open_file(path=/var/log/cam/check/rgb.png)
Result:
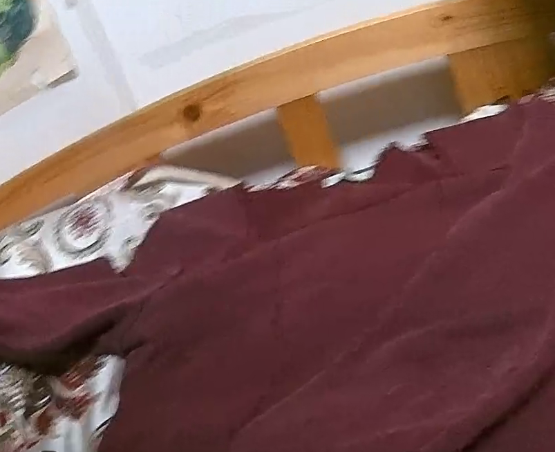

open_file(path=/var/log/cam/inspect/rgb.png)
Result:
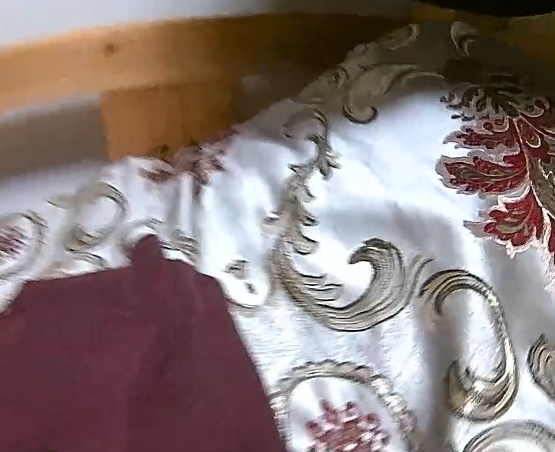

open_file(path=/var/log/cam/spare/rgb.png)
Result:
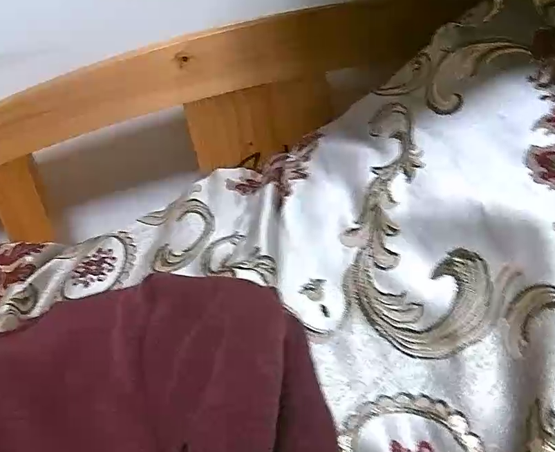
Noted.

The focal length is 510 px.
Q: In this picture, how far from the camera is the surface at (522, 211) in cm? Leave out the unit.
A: 20.7
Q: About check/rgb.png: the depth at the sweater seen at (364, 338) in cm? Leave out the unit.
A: 29.7
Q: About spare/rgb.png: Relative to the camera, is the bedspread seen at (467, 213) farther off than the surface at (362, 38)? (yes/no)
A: no
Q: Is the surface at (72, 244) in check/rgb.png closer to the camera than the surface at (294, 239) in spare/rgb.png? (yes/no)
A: no
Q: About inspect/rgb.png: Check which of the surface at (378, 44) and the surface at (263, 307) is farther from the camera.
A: surface at (378, 44)
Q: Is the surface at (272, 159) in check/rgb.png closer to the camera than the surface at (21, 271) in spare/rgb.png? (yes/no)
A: no
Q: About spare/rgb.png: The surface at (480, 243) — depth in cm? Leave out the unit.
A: 21.7
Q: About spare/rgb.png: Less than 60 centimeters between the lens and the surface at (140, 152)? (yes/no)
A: yes
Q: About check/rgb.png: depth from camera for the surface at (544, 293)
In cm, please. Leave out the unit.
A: 26.1
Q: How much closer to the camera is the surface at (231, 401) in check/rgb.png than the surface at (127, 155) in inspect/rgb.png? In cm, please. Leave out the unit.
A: 12.7
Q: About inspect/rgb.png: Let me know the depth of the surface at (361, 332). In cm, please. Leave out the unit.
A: 23.7
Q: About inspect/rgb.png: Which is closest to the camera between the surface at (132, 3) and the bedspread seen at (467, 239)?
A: bedspread seen at (467, 239)
